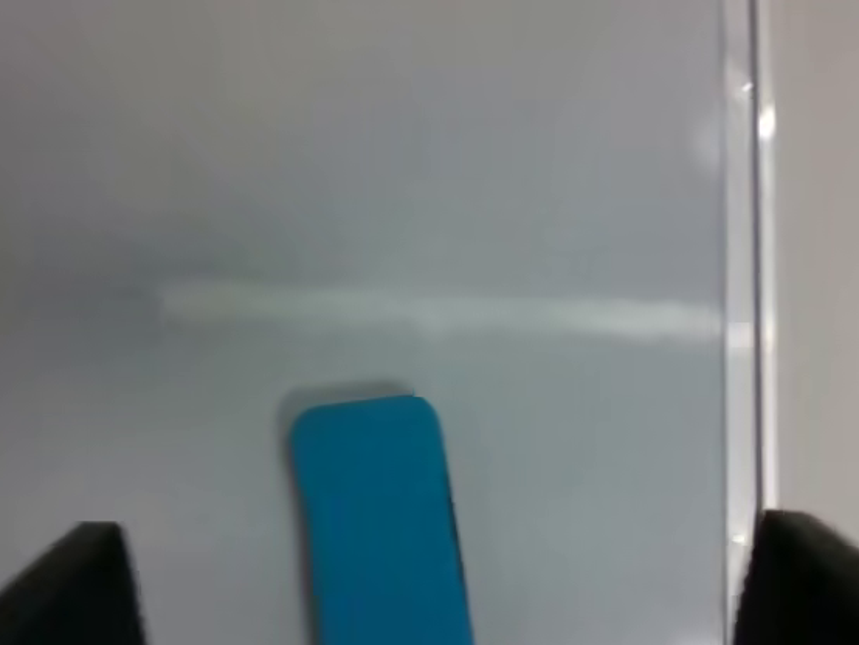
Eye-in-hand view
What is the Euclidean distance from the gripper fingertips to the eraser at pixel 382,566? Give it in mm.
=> 194 millimeters.
